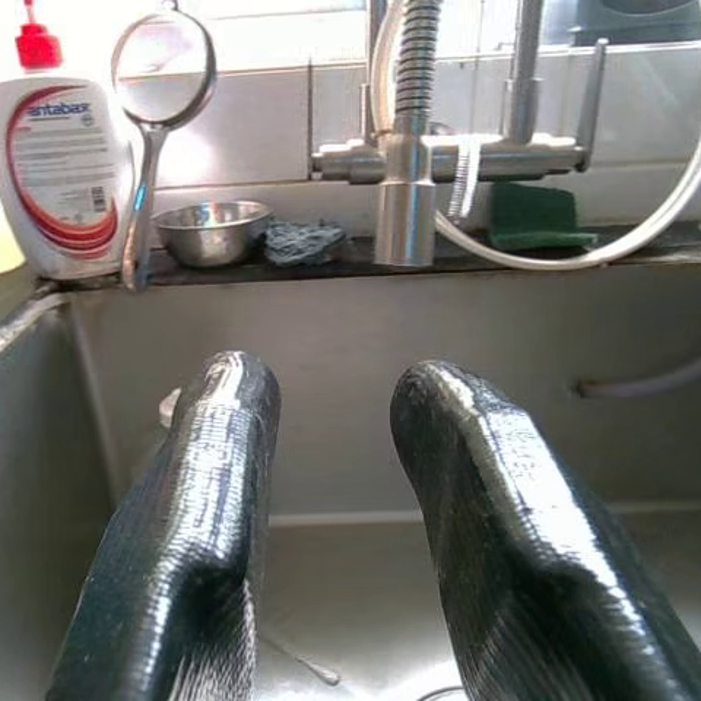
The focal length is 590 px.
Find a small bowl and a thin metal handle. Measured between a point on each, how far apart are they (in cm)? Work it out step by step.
Small bowl: at (212, 234), depth: about 40.3 cm
Thin metal handle: at (595, 81), depth: about 38.4 cm
Difference in the image plane: about 27.4 cm
Depth difference = 40.3 - 38.4 = 1.9 cm
Distance = sqrt(difference in the image plane^2 + depth difference^2) = sqrt(27.4^2 + 1.9^2) = 27.5 cm
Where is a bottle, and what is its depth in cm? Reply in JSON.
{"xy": [59, 149], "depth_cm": 38.0}
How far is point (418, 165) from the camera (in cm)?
22.6
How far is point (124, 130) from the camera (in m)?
0.397
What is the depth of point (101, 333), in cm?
43.3
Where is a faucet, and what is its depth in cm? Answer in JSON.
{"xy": [403, 159], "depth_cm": 22.6}
